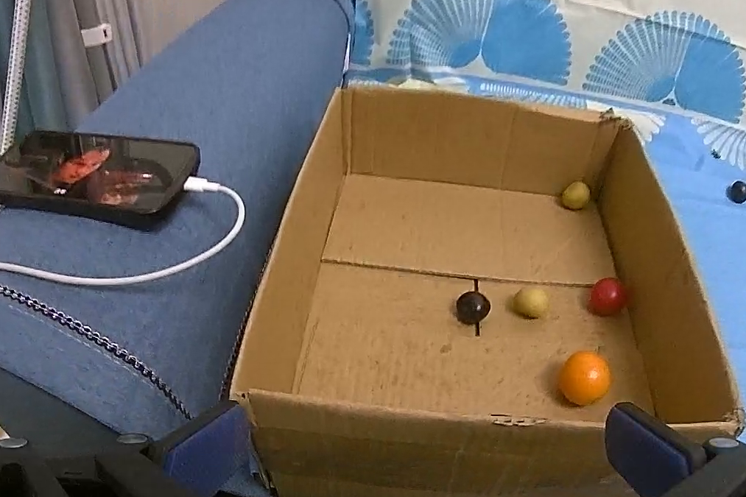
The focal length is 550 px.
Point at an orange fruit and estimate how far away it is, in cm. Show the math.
Pixel: (586, 378)
Edges: (565, 397), (603, 359)
Size in the image = √((603 − 565)² + (397 − 359)²) = 54 px
Real size ≈ 3.7 cm
Depth = focal length × real size ÷ size in the image = 550 × 3.7 ÷ 54 = 37.7 cm
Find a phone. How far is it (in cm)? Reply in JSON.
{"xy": [128, 182], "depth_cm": 30.4}
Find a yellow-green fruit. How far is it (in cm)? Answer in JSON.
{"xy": [574, 199], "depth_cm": 53.4}
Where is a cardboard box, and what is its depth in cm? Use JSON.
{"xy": [341, 434], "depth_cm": 26.9}
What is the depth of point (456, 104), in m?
0.498
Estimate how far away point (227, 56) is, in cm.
47.9
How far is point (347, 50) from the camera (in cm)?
69.3
